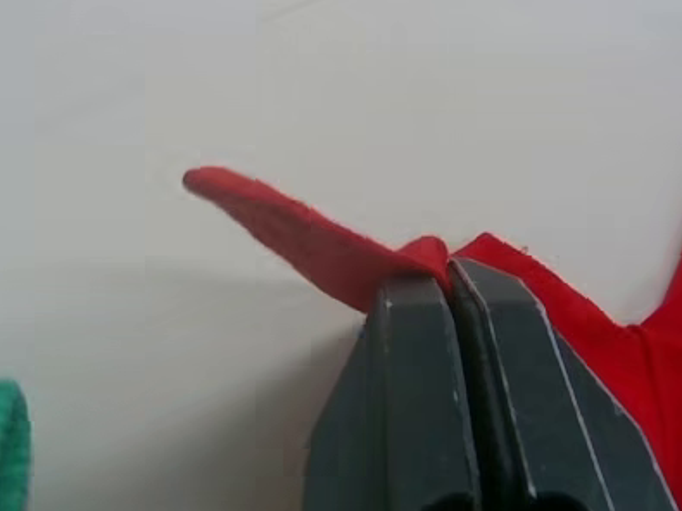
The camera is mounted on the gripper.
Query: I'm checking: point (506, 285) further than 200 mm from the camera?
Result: No
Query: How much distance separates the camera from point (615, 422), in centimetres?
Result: 6.3 cm
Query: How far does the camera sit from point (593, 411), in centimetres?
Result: 6.3 cm
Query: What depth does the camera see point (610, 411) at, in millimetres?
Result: 64 mm
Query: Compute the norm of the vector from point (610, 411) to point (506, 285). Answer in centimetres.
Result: 2.0 cm
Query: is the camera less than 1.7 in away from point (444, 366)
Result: No
